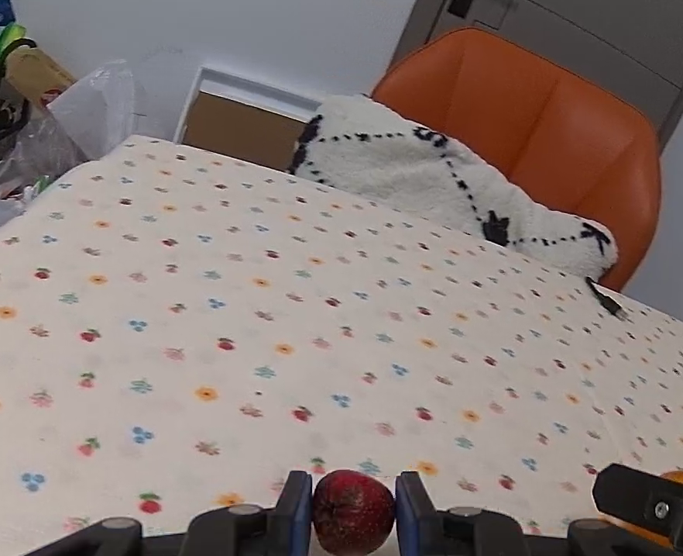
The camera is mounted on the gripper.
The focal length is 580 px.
measured depth of the point at (56, 533): 14.0 cm
the point at (28, 293) depth from viewpoint: 22.0 cm
farther item, the point at (622, 74) vs the point at (80, 224): the point at (622, 74)
range to the point at (302, 94): 156.4 cm
distance the point at (302, 94) to the point at (56, 533): 154.0 cm
